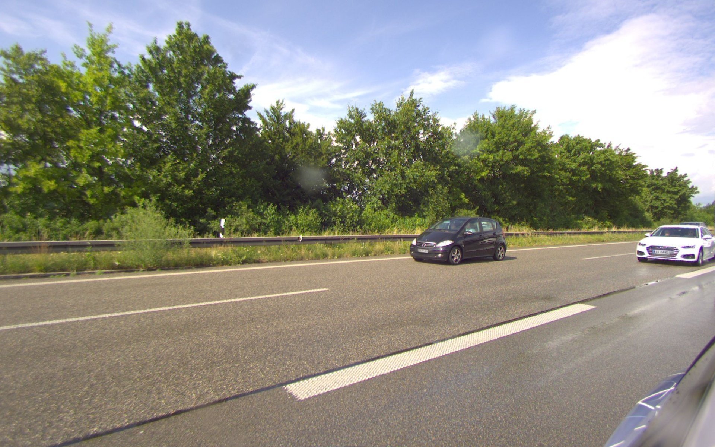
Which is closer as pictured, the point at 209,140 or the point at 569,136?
the point at 209,140

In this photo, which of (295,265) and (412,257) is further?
(412,257)

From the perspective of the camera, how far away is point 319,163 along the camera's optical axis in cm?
1995

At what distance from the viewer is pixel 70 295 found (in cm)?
661

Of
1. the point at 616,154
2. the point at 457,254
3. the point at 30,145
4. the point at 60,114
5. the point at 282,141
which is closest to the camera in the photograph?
the point at 457,254

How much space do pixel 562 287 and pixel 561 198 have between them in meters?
26.6

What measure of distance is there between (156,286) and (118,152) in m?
8.04

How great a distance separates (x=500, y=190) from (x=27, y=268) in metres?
27.1

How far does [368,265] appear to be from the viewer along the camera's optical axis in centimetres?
1127

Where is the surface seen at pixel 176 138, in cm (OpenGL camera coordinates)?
(-835, 369, -1748)

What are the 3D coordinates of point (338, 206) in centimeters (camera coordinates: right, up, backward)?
(-71, 62, -1833)

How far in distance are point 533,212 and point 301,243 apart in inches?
1083

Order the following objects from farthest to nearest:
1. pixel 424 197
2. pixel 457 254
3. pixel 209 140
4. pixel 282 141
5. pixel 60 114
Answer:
pixel 424 197 > pixel 282 141 > pixel 209 140 > pixel 60 114 > pixel 457 254

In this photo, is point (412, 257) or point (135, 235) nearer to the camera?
point (135, 235)

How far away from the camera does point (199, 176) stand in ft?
47.5

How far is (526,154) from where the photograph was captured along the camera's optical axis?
26230mm

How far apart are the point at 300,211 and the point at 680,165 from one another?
191ft

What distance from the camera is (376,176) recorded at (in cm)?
2557

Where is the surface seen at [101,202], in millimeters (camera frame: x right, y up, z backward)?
(-10156, 636, -14934)

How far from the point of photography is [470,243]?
12394 mm

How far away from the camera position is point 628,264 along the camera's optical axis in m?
12.4

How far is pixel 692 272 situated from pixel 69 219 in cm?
1991

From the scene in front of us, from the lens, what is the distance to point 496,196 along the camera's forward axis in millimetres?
27330
